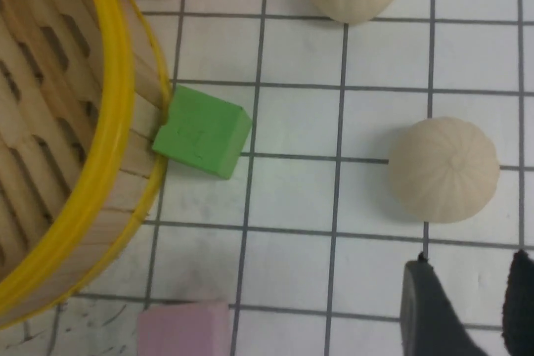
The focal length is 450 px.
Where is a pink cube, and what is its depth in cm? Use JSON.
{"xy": [182, 330], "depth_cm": 20.3}
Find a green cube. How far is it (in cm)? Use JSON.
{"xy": [201, 136], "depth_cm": 21.9}
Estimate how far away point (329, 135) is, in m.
0.250
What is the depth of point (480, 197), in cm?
20.9
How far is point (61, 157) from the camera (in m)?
0.228
